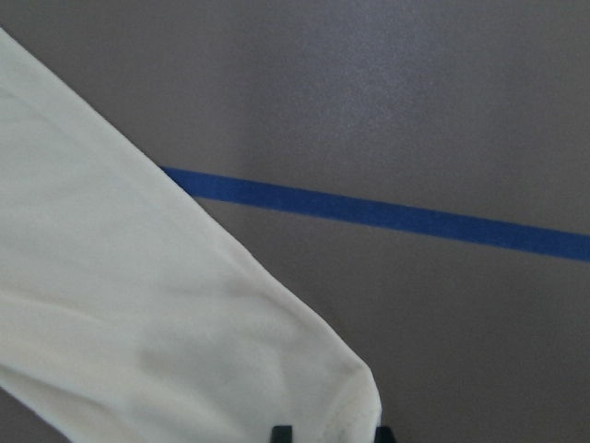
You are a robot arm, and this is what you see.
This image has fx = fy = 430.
In this image, the depth of point (243,315) is roughly 163mm.
The segment joining point (438,115) and point (225,376) has a length of 132mm.
Measured from the camera, point (182,18) sits behind point (301,399) by 25mm.
Point (225,376) appears at a camera distance of 160mm.
The estimated depth of point (421,221) from the camera is 167mm.
In this image, the depth of point (10,140) is roughly 176mm.
